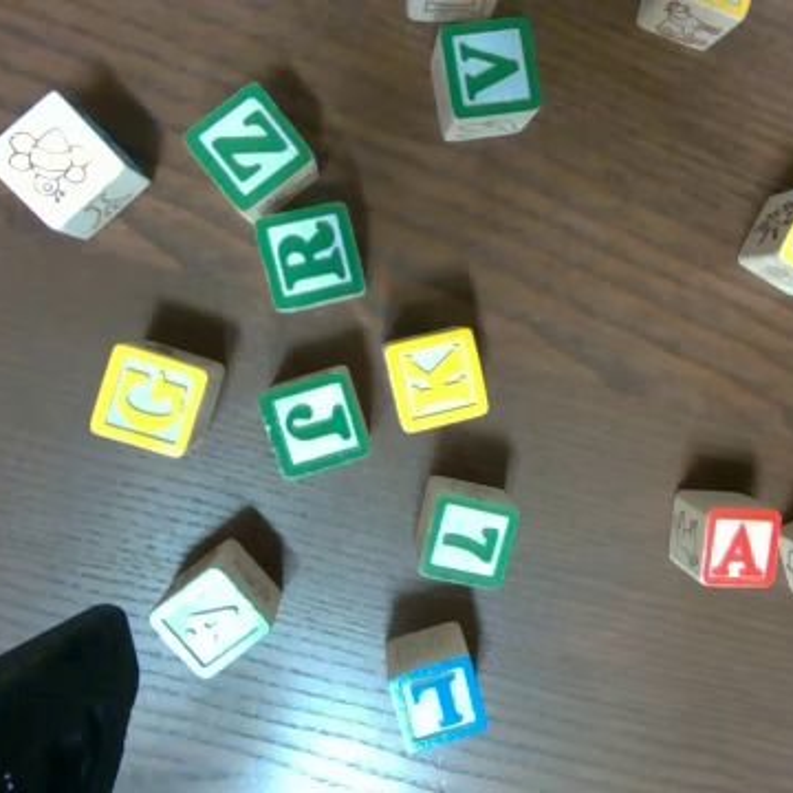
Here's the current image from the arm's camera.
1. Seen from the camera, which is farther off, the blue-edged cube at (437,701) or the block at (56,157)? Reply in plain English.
I think the blue-edged cube.
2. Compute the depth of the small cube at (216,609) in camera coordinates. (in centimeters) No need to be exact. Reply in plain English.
Maybe 24 cm.
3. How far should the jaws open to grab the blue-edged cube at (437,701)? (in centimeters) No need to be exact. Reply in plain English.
Somewhere near 3 cm.
